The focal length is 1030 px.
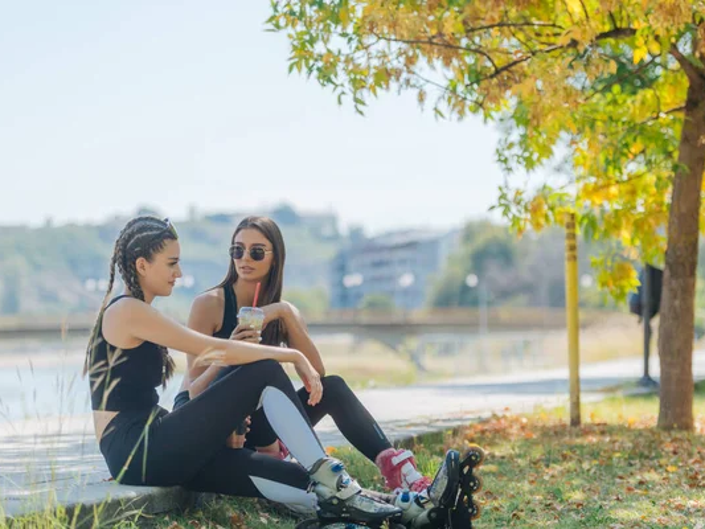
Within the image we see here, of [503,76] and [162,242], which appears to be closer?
[162,242]

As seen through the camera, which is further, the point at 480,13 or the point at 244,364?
the point at 480,13

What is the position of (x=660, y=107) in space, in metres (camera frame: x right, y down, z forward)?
(2.59, -1.32, 8.68)

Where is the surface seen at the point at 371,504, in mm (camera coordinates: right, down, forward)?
(70, 914, 3928)

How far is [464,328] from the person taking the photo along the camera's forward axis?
67221 mm

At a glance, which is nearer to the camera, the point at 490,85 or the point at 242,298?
the point at 242,298

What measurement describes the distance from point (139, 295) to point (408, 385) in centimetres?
1016

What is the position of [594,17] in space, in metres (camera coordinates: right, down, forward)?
(1.70, -1.73, 7.26)

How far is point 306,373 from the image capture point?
4601 mm

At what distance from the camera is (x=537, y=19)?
775 centimetres

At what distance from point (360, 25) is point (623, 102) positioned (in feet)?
10.2

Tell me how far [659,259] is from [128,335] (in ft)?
20.9

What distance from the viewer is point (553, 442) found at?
744 cm

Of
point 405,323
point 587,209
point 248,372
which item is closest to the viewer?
point 248,372

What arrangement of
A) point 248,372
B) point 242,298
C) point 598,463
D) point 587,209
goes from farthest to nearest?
point 587,209
point 598,463
point 242,298
point 248,372

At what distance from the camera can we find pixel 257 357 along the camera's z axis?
4.28 metres

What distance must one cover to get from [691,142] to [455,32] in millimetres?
2122

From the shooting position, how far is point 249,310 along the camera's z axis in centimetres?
448

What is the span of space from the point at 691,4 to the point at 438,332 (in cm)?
6092

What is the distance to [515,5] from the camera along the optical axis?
20.6ft

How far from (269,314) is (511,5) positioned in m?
2.73

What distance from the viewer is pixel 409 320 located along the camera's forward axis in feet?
207

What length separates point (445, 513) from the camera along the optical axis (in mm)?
3984
